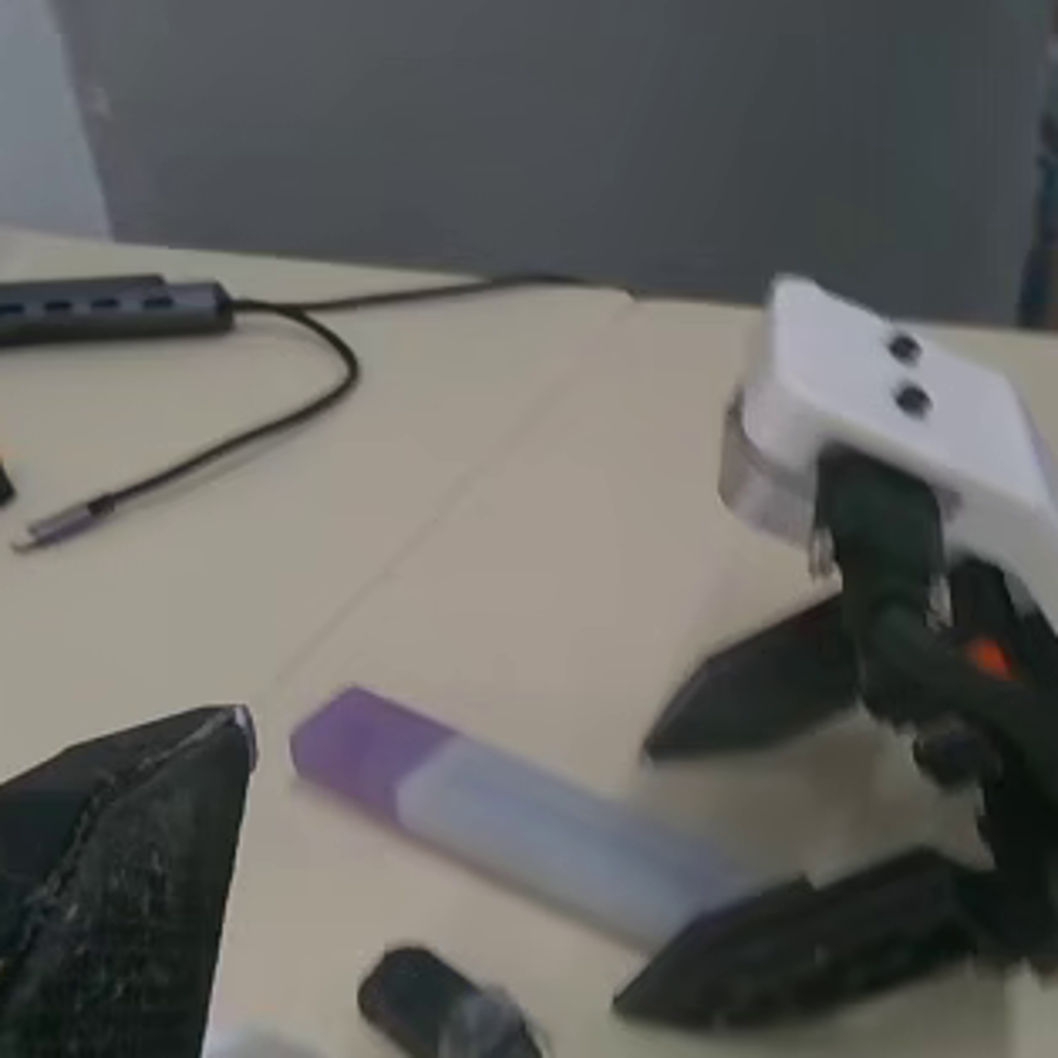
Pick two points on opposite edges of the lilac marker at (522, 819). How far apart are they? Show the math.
Physical size ≈ 2.5 cm
Opposite edges: (497, 875), (543, 774)
Apparent size = √((543 - 497)² + (875 - 774)²) = 111 px
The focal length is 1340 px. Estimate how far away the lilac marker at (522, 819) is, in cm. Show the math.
Depth = focal length × physical size / apparent size = 1340 × 2.5 / 111 = 30.2 cm
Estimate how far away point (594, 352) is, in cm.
52.4
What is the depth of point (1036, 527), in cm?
19.5
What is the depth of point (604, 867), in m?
0.277
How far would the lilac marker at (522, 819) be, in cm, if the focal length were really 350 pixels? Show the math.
Depth = focal length × physical size / apparent size = 350 × 2.5 / 111 = 7.9 cm
